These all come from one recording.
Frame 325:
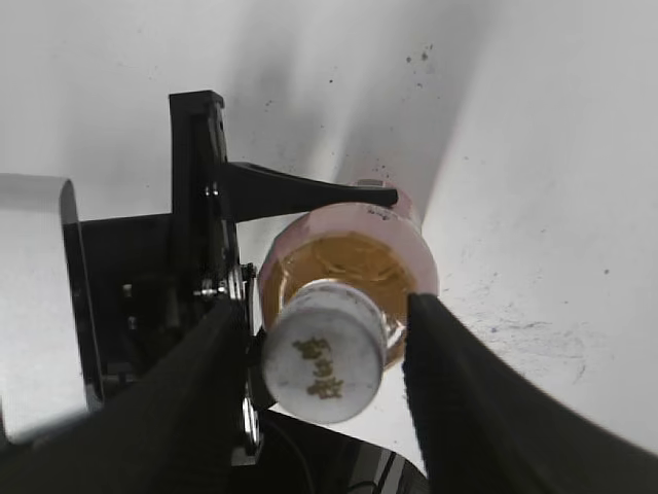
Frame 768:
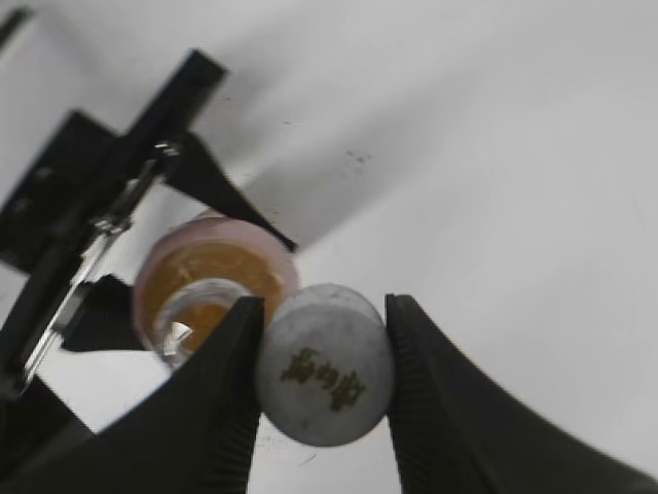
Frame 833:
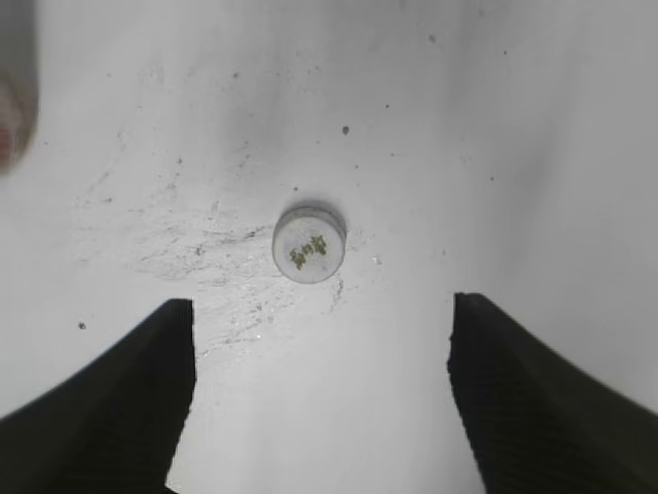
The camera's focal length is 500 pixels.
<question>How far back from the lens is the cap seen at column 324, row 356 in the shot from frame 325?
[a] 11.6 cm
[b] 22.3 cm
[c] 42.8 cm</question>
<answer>[a] 11.6 cm</answer>
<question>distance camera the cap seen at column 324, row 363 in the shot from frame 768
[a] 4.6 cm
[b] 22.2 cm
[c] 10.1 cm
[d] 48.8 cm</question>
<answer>[c] 10.1 cm</answer>
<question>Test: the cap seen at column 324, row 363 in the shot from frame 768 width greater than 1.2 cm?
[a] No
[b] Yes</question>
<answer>[b] Yes</answer>
